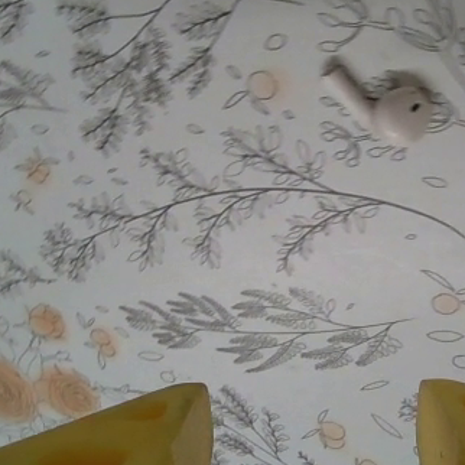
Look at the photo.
In the camera on the hand, the small white earbud is how much up or down from the gripper center line?
1. up: 1.0 in
2. down: 1.0 in
1.
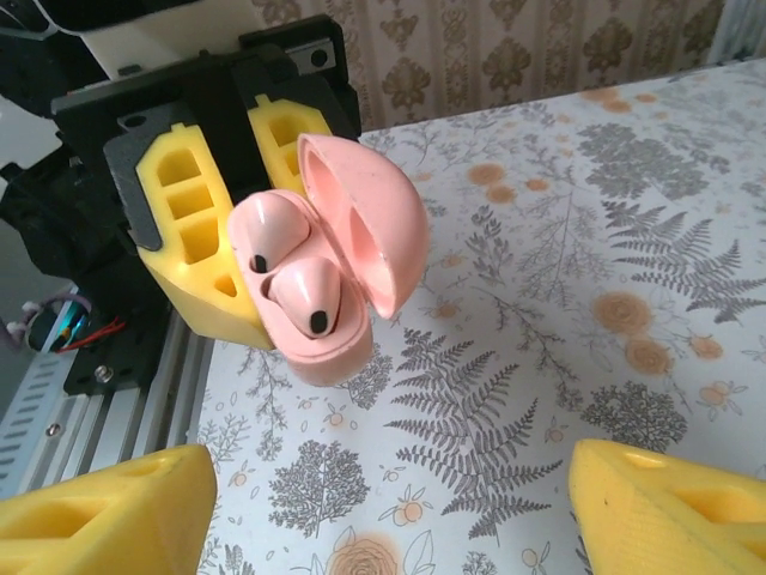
In the camera on the hand, the small pale pink rounded earbud seen at column 304, row 288 is how much up or down from the gripper center line?
1. down: 1.3 in
2. up: 1.3 in
2.
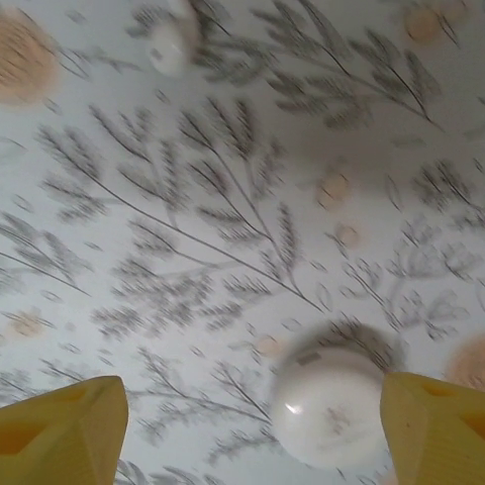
In the camera on the hand, the tiny white rounded earbud seen at column 173, row 45 is how much up or down from the gripper center line?
1. up: 3.0 in
2. down: 3.0 in
1.
